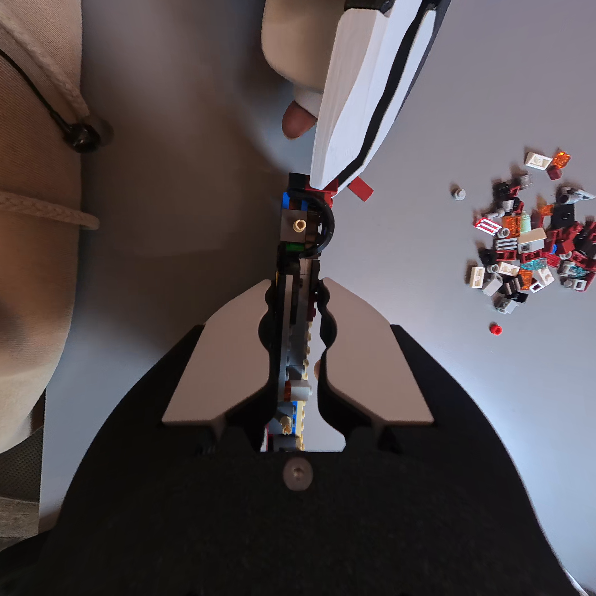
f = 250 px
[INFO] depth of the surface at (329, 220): 12.0 centimeters.
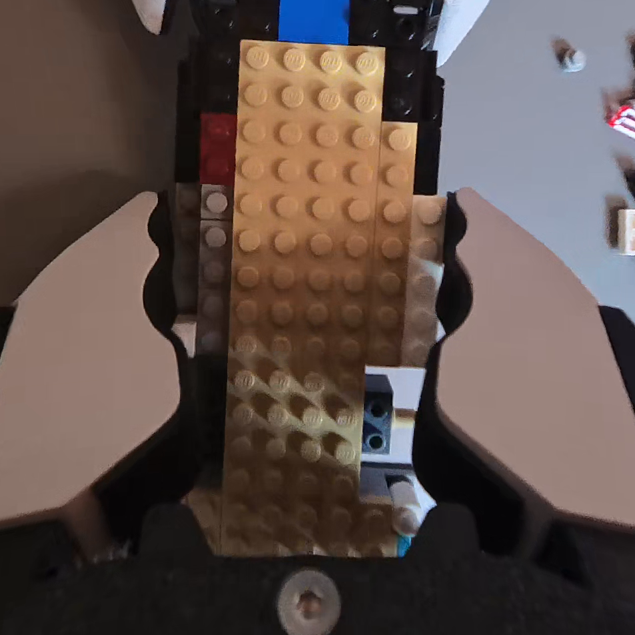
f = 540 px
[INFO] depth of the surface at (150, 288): 9.5 centimeters.
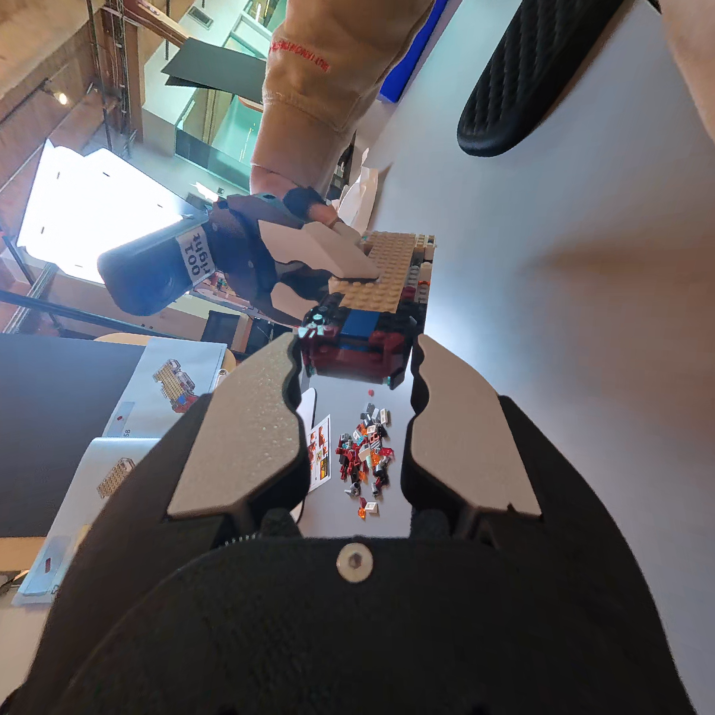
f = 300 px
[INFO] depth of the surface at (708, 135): 15.7 centimeters.
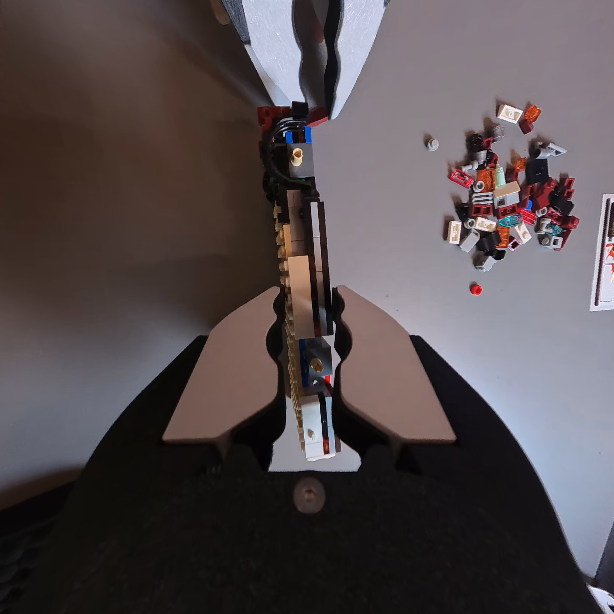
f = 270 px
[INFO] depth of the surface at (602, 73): 20.2 centimeters.
